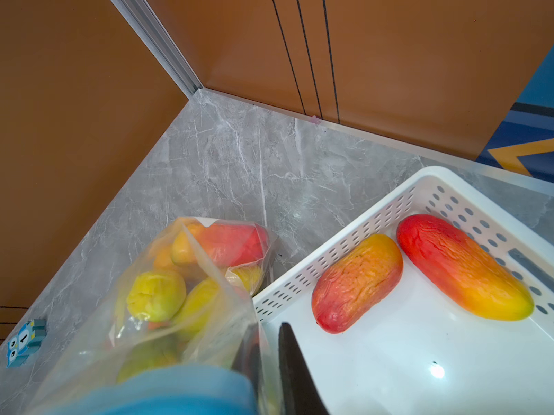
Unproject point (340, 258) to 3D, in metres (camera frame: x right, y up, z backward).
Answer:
(0.075, -0.057, -0.282)

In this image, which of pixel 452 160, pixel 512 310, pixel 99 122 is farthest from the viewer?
pixel 99 122

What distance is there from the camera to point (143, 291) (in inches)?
8.96

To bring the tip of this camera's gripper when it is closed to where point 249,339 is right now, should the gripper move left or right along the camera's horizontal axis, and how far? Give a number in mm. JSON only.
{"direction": "left", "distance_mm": 26}

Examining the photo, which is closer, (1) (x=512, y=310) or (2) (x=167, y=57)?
(1) (x=512, y=310)

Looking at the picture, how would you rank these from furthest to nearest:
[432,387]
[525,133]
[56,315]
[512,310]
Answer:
[56,315], [525,133], [432,387], [512,310]

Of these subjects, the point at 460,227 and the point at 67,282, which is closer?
the point at 460,227

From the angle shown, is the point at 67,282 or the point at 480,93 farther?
the point at 67,282

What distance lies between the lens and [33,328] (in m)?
0.427

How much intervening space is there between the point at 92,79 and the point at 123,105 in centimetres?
7.0

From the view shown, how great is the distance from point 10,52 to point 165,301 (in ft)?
1.568

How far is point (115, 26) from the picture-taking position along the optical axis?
450 mm

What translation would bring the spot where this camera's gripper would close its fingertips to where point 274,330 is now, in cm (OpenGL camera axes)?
(-0.1, -9.9, -20.7)

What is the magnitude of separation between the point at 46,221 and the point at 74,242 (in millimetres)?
80

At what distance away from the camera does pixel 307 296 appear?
0.307 m

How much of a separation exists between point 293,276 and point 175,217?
29.2 centimetres

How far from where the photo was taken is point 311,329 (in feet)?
0.950

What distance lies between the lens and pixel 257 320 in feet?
0.912

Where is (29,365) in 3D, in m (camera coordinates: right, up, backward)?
(-0.456, -0.271, -0.417)

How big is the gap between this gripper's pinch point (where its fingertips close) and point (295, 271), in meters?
0.148

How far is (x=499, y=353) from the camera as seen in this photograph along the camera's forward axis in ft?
0.757

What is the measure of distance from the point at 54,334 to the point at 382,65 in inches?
26.90

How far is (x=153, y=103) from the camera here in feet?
1.849

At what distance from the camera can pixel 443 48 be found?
23.7 cm

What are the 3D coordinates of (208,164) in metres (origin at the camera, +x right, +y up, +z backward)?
(-0.138, 0.082, -0.463)

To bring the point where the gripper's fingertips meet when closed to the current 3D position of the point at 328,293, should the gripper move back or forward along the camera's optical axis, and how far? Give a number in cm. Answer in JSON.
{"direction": "forward", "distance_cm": 16.1}

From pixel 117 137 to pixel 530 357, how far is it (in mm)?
737
